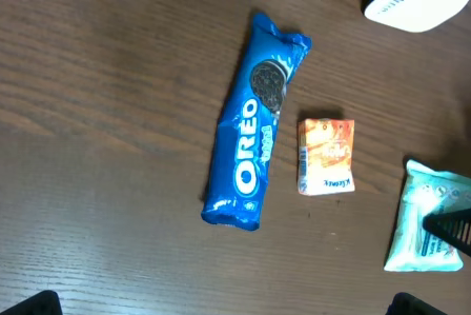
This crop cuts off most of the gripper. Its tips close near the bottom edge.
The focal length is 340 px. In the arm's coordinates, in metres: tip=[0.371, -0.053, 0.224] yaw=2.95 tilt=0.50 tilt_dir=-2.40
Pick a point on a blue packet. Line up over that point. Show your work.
Blue packet: at (277, 52)
Spot straight below the gripper: (143, 212)
Offset right in the image ≈ 0.115 m
Offset up in the image ≈ 0.148 m
Image right, in the arm's axes = (cos(yaw), sin(yaw)) = (cos(2.95), sin(2.95)) = (-0.982, 0.190)
Image up, in the arm's axes = (-sin(yaw), cos(yaw)) = (-0.190, -0.982)
Move = offset right * image right + offset up * image up = 0.115 * (-0.982, 0.190) + 0.148 * (-0.190, -0.982) = (-0.141, -0.123) m
Target = tip + move = (0.371, -0.053) + (-0.141, -0.123) = (0.230, -0.176) m
Length of the move = sqrt((-0.141)^2 + (-0.123)^2) = 0.187 m
Lined up to begin with (within 0.02 m)? 0.187 >= 0.02, so no
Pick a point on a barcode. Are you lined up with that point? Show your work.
Barcode: at (302, 149)
Spot straight below the gripper: (143, 212)
Offset right in the image ≈ 0.151 m
Offset up in the image ≈ 0.062 m
Image right, in the arm's axes = (cos(yaw), sin(yaw)) = (cos(2.95), sin(2.95)) = (-0.982, 0.190)
Image up, in the arm's axes = (-sin(yaw), cos(yaw)) = (-0.190, -0.982)
Move = offset right * image right + offset up * image up = 0.151 * (-0.982, 0.190) + 0.062 * (-0.190, -0.982) = (-0.160, -0.032) m
Target = tip + move = (0.371, -0.053) + (-0.160, -0.032) = (0.211, -0.085) m
Length of the move = sqrt((-0.160)^2 + (-0.032)^2) = 0.163 m
Lined up (within 0.02 m)? 0.163 >= 0.02, so no
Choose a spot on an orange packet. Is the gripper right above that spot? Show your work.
Orange packet: at (326, 135)
Spot straight below the gripper: (143, 212)
Offset right in the image ≈ 0.170 m
Offset up in the image ≈ 0.075 m
Image right, in the arm's axes = (cos(yaw), sin(yaw)) = (cos(2.95), sin(2.95)) = (-0.982, 0.190)
Image up, in the arm's axes = (-sin(yaw), cos(yaw)) = (-0.190, -0.982)
Move = offset right * image right + offset up * image up = 0.170 * (-0.982, 0.190) + 0.075 * (-0.190, -0.982) = (-0.181, -0.041) m
Target = tip + move = (0.371, -0.053) + (-0.181, -0.041) = (0.190, -0.094) m
Length of the move = sqrt((-0.181)^2 + (-0.041)^2) = 0.186 m
Lined up (within 0.02 m)? 0.186 >= 0.02, so no
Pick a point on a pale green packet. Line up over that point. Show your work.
Pale green packet: at (437, 191)
Spot straight below the gripper: (143, 212)
Offset right in the image ≈ 0.318 m
Offset up in the image ≈ 0.020 m
Image right, in the arm's axes = (cos(yaw), sin(yaw)) = (cos(2.95), sin(2.95)) = (-0.982, 0.190)
Image up, in the arm's axes = (-sin(yaw), cos(yaw)) = (-0.190, -0.982)
Move = offset right * image right + offset up * image up = 0.318 * (-0.982, 0.190) + 0.020 * (-0.190, -0.982) = (-0.316, 0.041) m
Target = tip + move = (0.371, -0.053) + (-0.316, 0.041) = (0.055, -0.012) m
Length of the move = sqrt((-0.316)^2 + 0.041^2) = 0.319 m
Lined up to begin with (within 0.02 m)? 0.319 >= 0.02, so no
